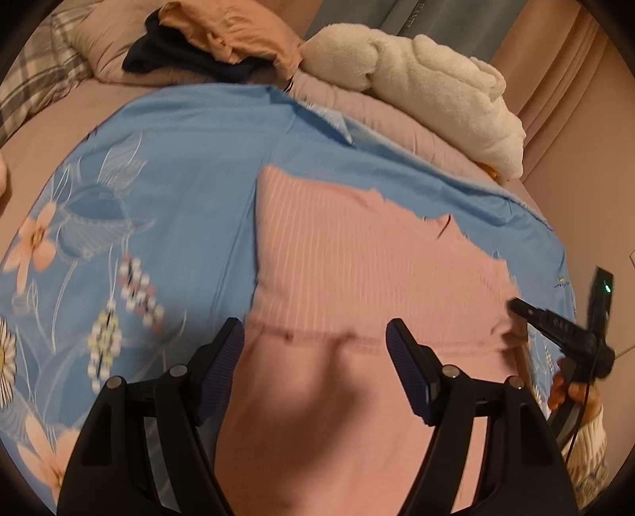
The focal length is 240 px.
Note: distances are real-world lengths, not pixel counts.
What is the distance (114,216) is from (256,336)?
15.9cm

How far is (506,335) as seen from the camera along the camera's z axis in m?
0.238

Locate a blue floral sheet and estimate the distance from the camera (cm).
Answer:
(158, 167), 19.5 cm

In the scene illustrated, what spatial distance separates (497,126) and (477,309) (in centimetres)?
38.3

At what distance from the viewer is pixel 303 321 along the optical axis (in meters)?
0.166

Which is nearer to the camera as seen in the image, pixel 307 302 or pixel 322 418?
pixel 322 418

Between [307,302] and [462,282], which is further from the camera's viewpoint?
[462,282]

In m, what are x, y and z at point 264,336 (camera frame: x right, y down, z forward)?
(-0.034, 0.049, 0.150)

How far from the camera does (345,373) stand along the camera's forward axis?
0.506ft

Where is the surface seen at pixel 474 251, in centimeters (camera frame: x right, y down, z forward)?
(24.3, -1.6, 31.9)

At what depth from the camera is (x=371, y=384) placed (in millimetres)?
155

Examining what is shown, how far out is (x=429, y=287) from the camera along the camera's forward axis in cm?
23.1

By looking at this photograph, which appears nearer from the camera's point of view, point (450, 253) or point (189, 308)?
point (189, 308)

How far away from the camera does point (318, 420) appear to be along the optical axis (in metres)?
0.129

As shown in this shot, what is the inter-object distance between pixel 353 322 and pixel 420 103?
0.410m

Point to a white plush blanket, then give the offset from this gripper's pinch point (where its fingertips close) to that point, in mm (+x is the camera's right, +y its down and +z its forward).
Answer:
[417,79], offset (176, -352, 182)

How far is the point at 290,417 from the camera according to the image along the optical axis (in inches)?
4.90

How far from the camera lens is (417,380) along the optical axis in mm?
75

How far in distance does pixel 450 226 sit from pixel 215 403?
347 mm
